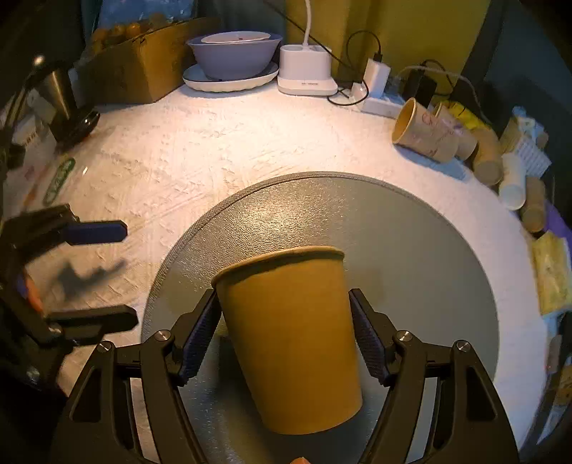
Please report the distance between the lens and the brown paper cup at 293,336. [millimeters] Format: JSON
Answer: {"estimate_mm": 76}
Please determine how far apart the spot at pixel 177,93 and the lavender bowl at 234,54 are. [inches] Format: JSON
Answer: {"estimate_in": 5.1}
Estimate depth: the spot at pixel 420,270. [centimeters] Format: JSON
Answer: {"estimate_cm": 15.9}
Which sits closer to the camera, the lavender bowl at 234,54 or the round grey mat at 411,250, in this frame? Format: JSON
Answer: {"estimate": "round grey mat"}
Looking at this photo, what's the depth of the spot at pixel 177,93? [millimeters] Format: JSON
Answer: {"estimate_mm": 302}
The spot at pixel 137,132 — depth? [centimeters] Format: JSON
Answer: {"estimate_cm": 23.9}
